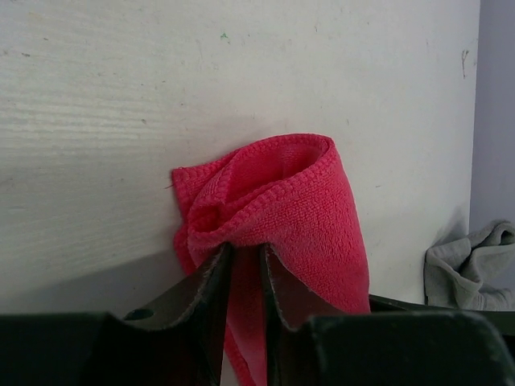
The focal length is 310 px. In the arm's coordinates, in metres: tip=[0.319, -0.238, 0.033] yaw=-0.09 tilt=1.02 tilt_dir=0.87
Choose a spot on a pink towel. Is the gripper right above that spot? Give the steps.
Pink towel: pixel (279, 192)
Where the gripper would land: (245, 247)
Offset right in the image: about 0.002 m
Offset up in the image: about 0.027 m
Image right, in the arm's axes = (cos(yaw), sin(yaw)) = (cos(-0.09), sin(-0.09)) = (0.996, -0.090)
Image up, in the arm's axes = (-sin(yaw), cos(yaw)) = (0.090, 0.996)
Move = offset right * image right + offset up * image up = 0.002 * (0.996, -0.090) + 0.027 * (0.090, 0.996) = (0.004, 0.027) m
Target = tip + move = (0.319, -0.238) + (0.004, 0.027) = (0.323, -0.211) m
Length of the move = sqrt(0.004^2 + 0.027^2) = 0.027 m
Lined up (within 0.02 m)? 0.027 >= 0.02, so no
